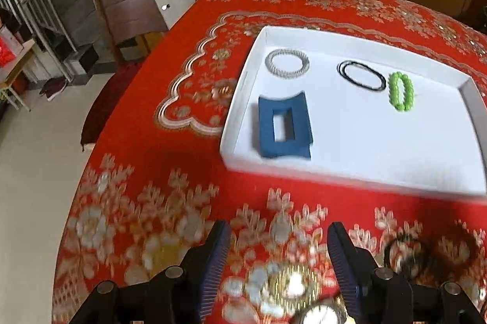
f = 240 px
Operator: Compared with the left side of the image, does the right side show less or more of the watch seen at <318, 323>? Answer in JSON.
Robot: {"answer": "more"}
Operator: With y growing downward, would a filter keeping objects whose y is greater than the y of the blue clip seen at <294, 106> keep the watch seen at <318, 323>? Answer in JSON.
Robot: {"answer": "yes"}
